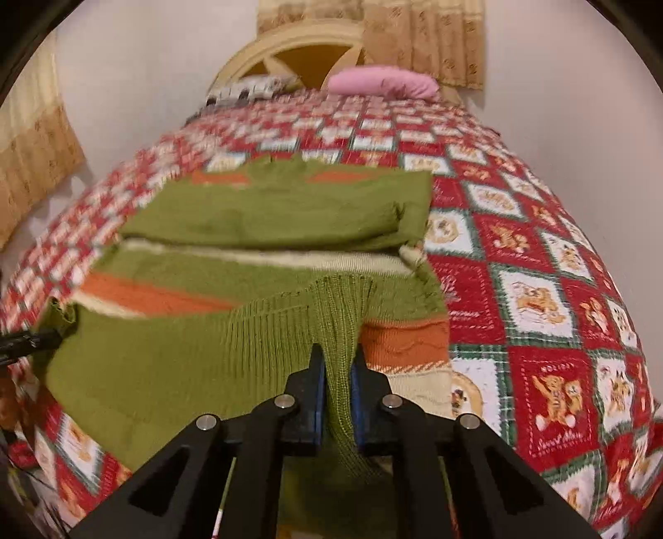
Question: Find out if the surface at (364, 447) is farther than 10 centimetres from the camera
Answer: No.

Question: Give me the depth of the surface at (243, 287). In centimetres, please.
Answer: Somewhere near 18.8 centimetres.

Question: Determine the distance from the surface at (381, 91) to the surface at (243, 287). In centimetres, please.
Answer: About 115.0 centimetres apart.

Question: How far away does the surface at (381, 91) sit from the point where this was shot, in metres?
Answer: 0.885 metres.

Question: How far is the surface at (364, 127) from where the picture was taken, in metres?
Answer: It's roughly 0.519 metres from the lens.

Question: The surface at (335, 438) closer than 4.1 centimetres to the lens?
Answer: No.

